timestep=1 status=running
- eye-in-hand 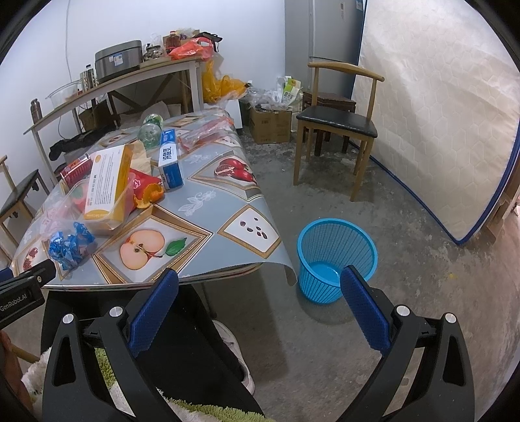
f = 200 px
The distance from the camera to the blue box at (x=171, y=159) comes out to 30 centimetres.
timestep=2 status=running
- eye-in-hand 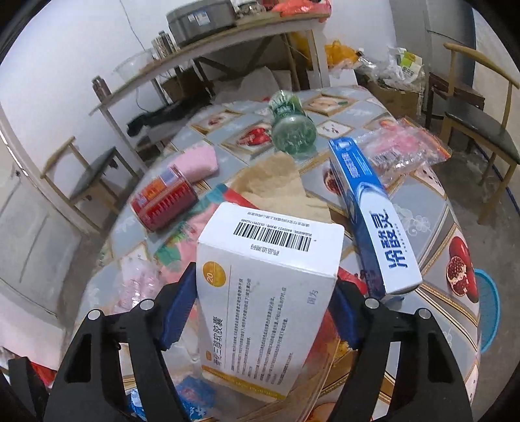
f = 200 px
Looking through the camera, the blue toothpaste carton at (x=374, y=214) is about 16 centimetres away.
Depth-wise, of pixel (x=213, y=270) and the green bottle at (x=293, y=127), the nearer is pixel (x=213, y=270).
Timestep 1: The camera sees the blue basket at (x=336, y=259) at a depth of 70 centimetres.
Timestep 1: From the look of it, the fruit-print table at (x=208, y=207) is 27 centimetres from the camera.
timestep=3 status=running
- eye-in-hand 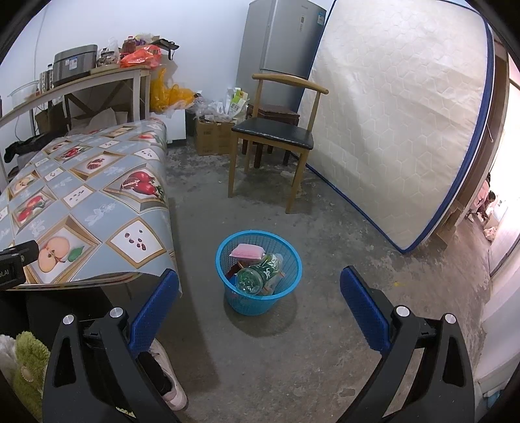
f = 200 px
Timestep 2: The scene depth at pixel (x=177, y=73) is 120 centimetres.
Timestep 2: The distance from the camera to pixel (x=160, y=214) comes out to 26 centimetres.
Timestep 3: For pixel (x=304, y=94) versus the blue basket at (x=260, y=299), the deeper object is pixel (x=304, y=94).
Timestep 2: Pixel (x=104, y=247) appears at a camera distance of 30 centimetres.
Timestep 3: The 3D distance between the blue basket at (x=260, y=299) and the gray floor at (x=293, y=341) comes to 26 centimetres.
